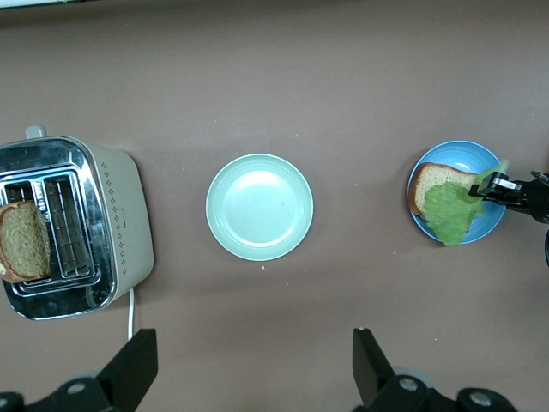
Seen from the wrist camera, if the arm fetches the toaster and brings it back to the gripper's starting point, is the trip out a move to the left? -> yes
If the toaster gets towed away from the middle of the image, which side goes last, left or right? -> right
